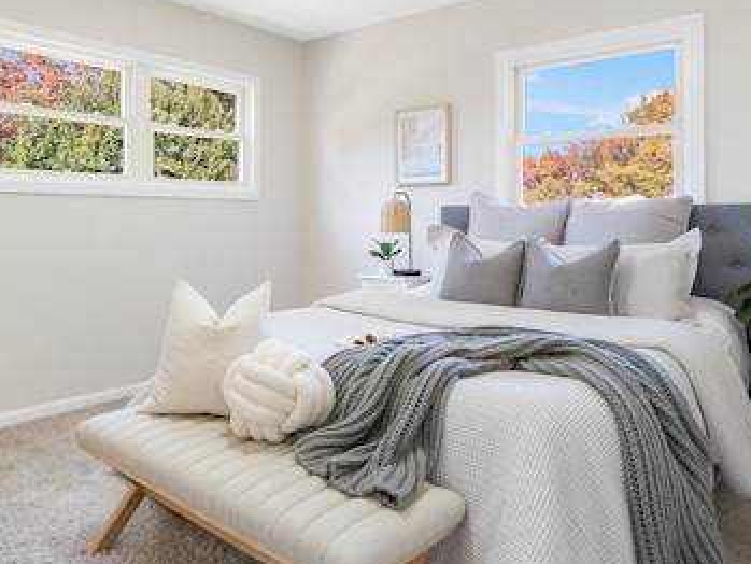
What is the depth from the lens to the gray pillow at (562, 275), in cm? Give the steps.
Edge pixels: (522, 278), (613, 278)
True span across the line of sight ≈ 36.4 cm
Apparent span = 613 − 522 = 91 px
Focal length ≈ 610 px
Depth = focal length × true span ÷ apparent span = 610 × 36.4 ÷ 91 = 244.0 cm
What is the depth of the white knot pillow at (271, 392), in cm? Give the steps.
Edge pixels: (221, 390), (335, 390)
True span across the line of sight ≈ 30.3 cm
Apparent span = 335 − 221 = 114 px
Depth = focal length × true span ÷ apparent span = 610 × 30.3 ÷ 114 = 162.1 cm
